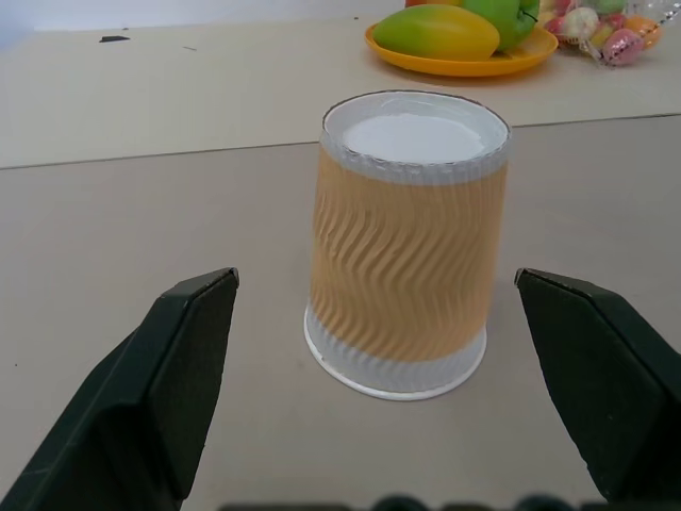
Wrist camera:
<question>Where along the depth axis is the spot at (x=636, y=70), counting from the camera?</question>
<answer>41.6 cm.</answer>
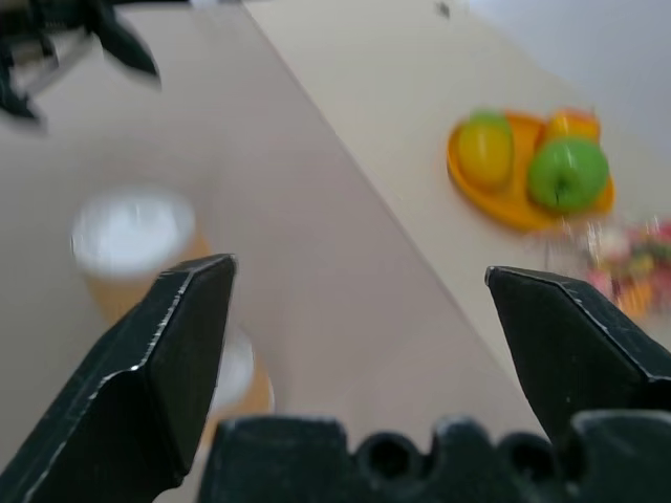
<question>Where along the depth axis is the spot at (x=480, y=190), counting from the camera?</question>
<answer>45.3 cm.</answer>
